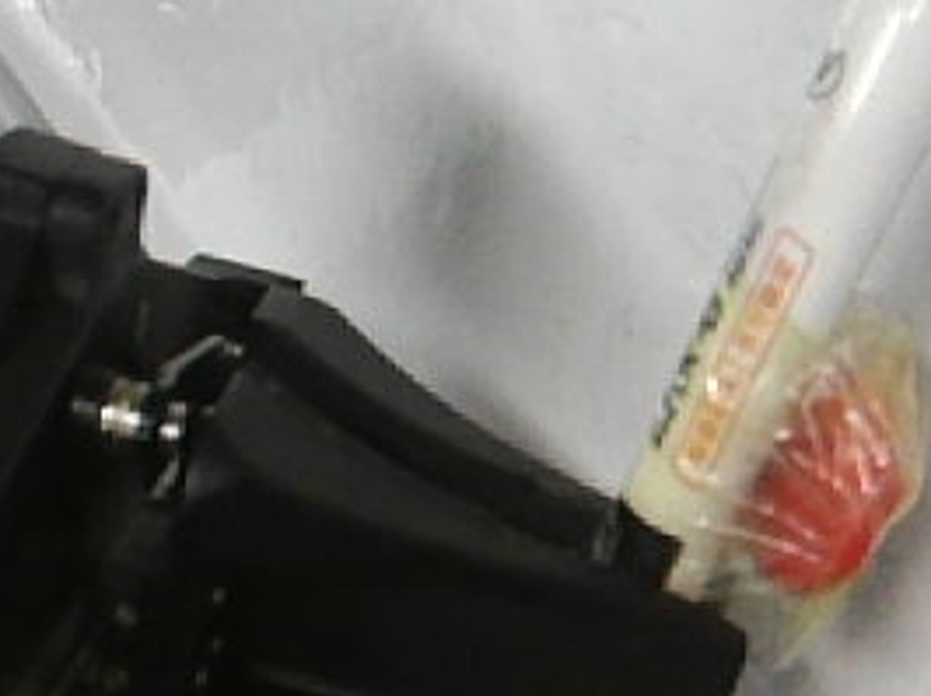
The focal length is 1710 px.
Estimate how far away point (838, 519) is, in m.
0.22
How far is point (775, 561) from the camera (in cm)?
22.5
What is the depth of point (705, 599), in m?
0.23
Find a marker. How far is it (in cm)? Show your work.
Pixel: (887, 85)
Opposite edges: (754, 210), (865, 262)
Apparent size = √((865 − 754)² + (262 − 210)²) = 123 px
Physical size ≈ 1.5 cm
Depth = focal length × physical size / apparent size = 1710 × 1.5 / 123 = 20.9 cm
